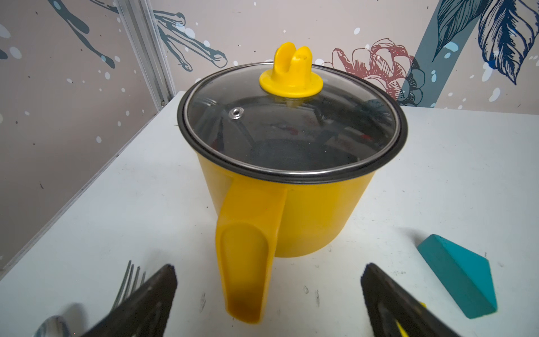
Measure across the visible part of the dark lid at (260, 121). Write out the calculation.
Real size: about 15.6 cm
Edge pixels: (177, 116), (406, 130)
Apparent size = sqrt((406 - 177)^2 + (130 - 116)^2) = 229 px
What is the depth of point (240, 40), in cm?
39.2
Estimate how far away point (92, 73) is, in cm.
30.5
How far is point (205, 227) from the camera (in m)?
0.207
